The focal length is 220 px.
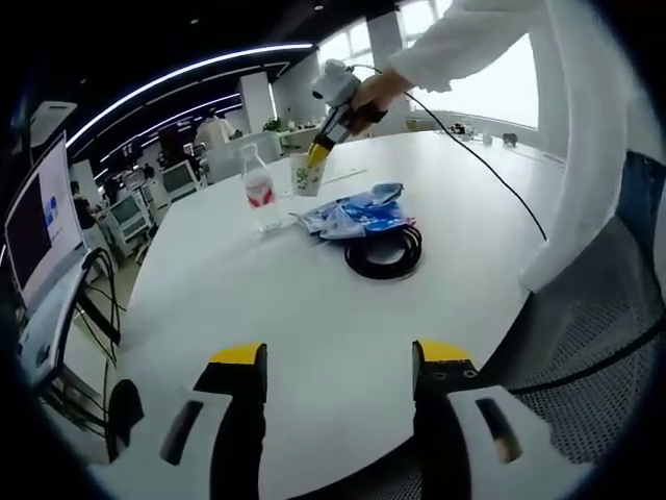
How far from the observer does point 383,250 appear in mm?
323

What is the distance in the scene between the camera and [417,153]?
2.707 feet

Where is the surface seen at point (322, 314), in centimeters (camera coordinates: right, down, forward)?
(-2.0, 7.7, 24.6)

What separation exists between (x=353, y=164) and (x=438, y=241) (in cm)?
54.0

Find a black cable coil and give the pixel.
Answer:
(382, 253)

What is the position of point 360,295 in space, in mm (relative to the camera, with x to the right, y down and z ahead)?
(25, 58, 262)

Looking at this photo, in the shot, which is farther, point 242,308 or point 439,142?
point 439,142

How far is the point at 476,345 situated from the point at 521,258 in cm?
18.4

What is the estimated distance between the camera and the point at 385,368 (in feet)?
0.592

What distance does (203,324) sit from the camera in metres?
0.246

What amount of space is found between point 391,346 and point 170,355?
0.927 feet

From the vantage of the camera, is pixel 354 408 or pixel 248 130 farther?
pixel 248 130

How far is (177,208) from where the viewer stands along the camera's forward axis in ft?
2.498

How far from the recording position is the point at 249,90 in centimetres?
431.8

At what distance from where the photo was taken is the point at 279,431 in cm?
13.6

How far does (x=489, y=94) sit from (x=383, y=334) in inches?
106.56

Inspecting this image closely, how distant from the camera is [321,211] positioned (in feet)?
1.448

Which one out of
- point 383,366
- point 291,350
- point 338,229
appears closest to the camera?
point 383,366
